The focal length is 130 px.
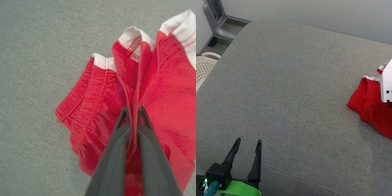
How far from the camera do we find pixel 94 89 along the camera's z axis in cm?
14.5

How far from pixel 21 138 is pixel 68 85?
0.094 metres

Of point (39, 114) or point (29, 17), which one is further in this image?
point (29, 17)

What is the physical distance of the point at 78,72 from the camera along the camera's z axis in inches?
8.05

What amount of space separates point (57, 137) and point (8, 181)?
9.3 centimetres

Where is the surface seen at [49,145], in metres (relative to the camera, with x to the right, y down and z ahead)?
(-0.064, 0.064, 0.199)

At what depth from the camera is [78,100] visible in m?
0.173

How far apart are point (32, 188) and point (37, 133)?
75mm

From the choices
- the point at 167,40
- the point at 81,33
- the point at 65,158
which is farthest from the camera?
the point at 81,33

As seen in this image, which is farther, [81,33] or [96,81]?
[81,33]

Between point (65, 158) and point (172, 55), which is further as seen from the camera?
point (65, 158)

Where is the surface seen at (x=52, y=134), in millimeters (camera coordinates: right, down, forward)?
(-60, 49, 199)

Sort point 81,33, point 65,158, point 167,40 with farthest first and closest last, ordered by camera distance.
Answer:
point 81,33 → point 65,158 → point 167,40

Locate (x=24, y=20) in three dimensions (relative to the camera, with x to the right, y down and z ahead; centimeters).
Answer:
(-11.3, -12.0, 23.1)

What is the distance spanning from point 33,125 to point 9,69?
89 mm

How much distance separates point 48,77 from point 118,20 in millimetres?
139

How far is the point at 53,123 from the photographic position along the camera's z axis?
0.201m

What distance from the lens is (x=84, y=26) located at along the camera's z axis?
0.707ft

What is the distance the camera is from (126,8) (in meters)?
0.217

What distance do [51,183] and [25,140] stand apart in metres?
0.067

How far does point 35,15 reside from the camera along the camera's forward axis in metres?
0.230

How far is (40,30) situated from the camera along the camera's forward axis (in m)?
0.224

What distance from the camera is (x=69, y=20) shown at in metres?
0.221
